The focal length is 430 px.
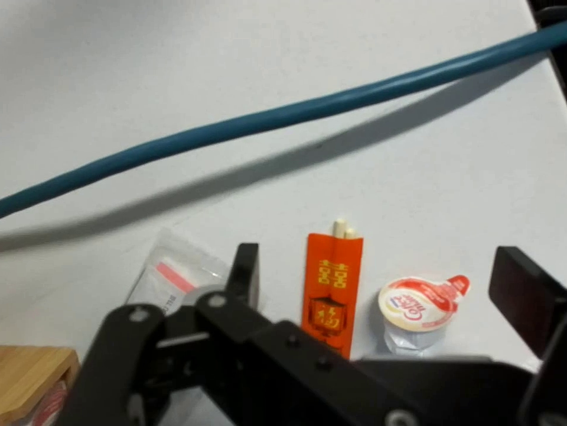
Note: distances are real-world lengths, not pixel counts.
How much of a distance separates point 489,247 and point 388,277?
0.163 ft

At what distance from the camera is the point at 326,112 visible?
0.17 metres

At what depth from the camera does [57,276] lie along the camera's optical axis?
251mm

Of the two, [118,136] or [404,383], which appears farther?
[118,136]

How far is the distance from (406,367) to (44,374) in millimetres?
228

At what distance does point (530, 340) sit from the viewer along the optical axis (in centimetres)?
13.3

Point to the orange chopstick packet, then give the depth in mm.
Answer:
(331, 290), 222 mm

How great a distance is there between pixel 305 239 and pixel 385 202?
0.146 feet

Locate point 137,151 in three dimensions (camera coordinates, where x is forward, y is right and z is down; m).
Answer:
(0.180, -0.060, -0.025)

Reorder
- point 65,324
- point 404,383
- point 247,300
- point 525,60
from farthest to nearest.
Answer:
point 65,324, point 525,60, point 247,300, point 404,383

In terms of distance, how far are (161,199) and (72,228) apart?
0.06m

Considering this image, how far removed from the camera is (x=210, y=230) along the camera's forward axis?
22.6cm

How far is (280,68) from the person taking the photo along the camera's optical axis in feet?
0.64

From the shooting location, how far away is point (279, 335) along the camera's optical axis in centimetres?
9.3

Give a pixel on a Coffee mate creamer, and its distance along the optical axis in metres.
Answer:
(418,314), 0.196 metres

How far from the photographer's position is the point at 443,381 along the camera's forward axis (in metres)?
0.09

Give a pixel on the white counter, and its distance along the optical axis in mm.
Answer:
(443, 195), 201 mm

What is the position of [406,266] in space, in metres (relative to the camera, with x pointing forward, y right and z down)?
(0.216, 0.061, 0.027)

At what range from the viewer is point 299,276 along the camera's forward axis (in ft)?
0.74

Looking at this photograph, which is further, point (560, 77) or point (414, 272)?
point (414, 272)
